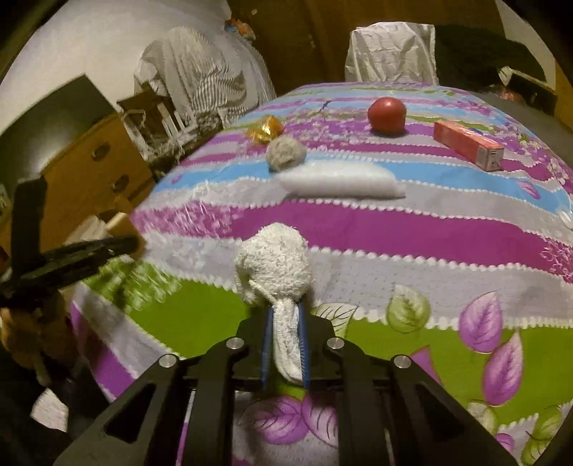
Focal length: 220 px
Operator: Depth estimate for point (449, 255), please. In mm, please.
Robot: Approximately 131 millimetres.
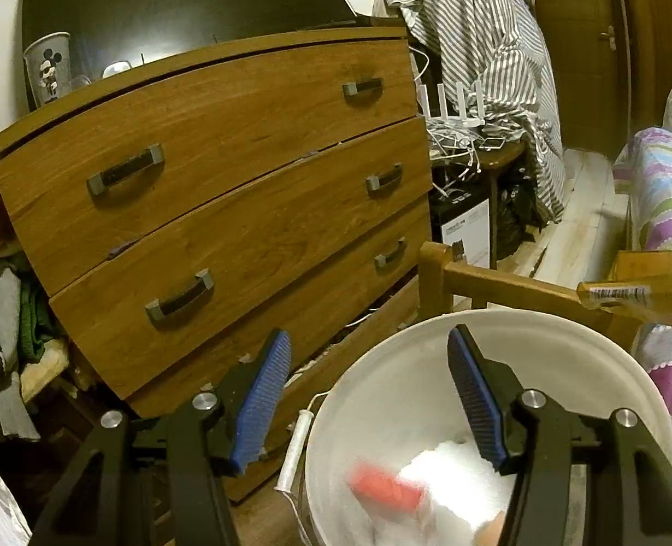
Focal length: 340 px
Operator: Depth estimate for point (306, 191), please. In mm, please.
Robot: Approximately 548 millimetres.
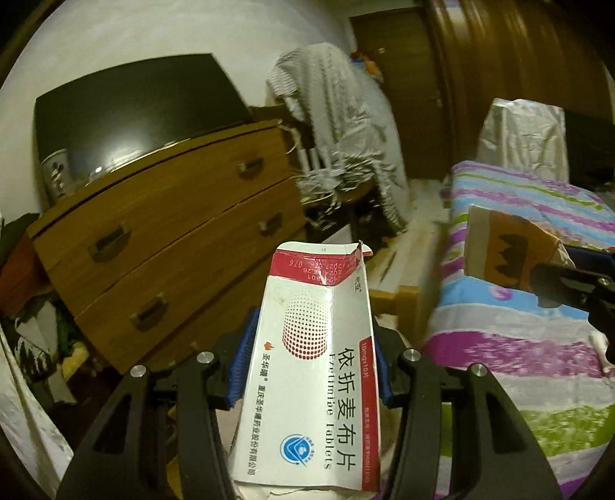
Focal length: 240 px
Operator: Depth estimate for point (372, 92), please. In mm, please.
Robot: Approximately 1430 millimetres.
